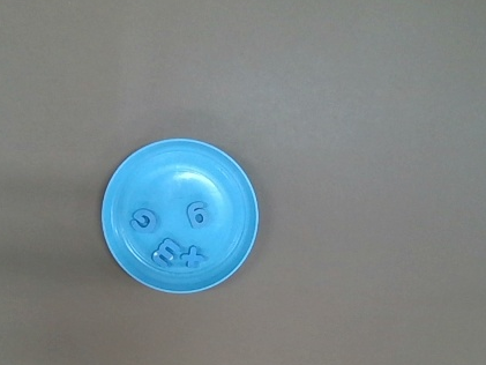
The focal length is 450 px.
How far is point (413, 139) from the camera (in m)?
0.57
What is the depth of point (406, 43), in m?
0.55
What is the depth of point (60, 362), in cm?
62.9
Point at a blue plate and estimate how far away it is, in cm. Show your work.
Position in the image: (180, 208)
Endpoints: (125, 161), (235, 271)
Size in the image = √((235 - 125)² + (271 - 161)²) = 156 px
Actual size ≈ 19.7 cm
Distance from the camera = focal length · actual size / size in the image = 450 · 19.7 / 156 = 56.8 cm
